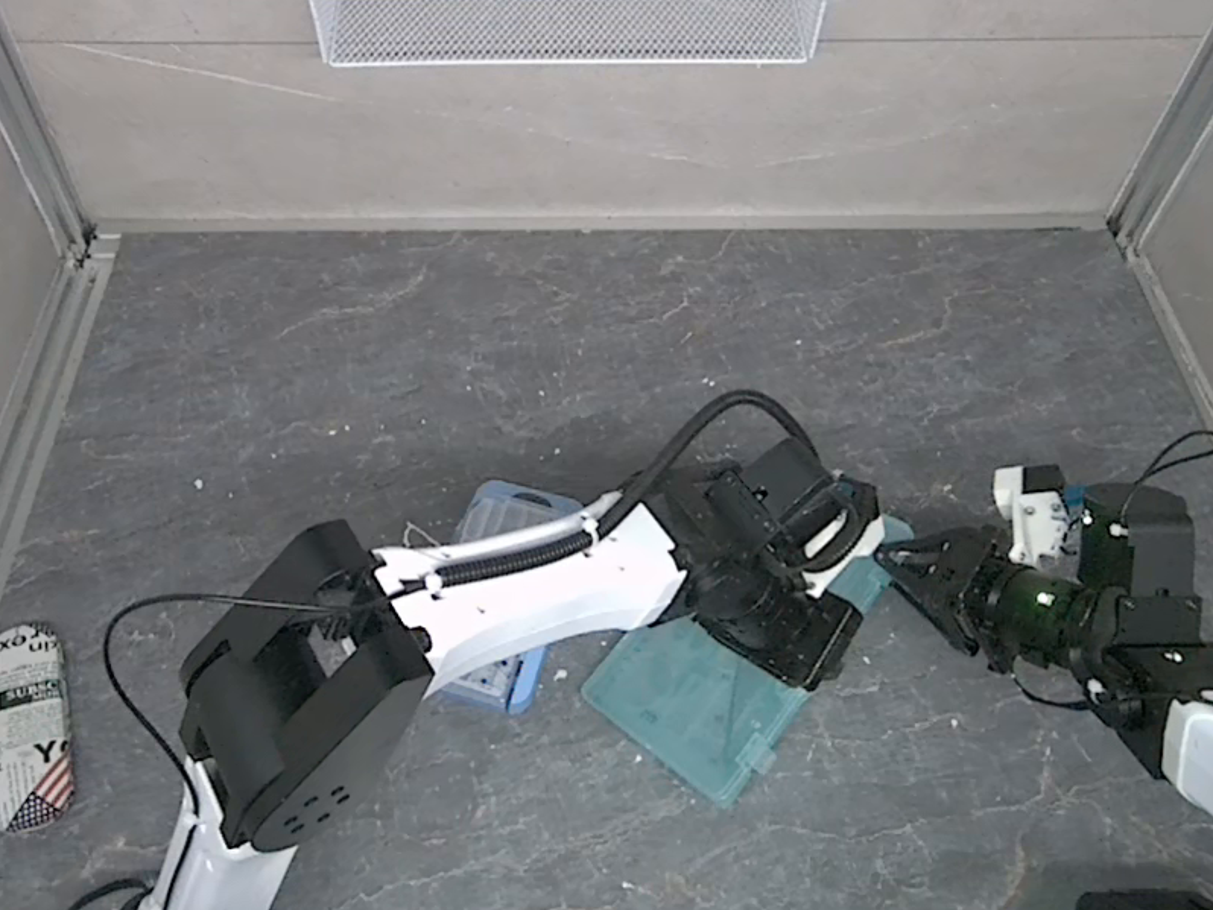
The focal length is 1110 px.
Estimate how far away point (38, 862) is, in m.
0.82
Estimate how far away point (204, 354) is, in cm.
112.8
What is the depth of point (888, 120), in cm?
116.2
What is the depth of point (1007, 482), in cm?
83.1
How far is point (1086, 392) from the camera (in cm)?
109.1
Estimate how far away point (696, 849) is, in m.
0.82
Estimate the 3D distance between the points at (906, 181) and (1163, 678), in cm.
70.9
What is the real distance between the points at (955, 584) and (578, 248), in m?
0.58
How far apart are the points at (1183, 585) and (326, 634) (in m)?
0.51
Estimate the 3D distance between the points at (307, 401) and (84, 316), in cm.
28.7
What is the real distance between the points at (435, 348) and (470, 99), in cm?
26.1
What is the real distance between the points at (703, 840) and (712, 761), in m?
0.07
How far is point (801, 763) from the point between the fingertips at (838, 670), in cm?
9.6
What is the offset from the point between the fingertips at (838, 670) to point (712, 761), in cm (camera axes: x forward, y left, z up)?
-2.2, 9.7, -5.9
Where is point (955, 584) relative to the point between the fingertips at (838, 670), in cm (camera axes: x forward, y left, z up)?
-7.2, -6.0, 8.2
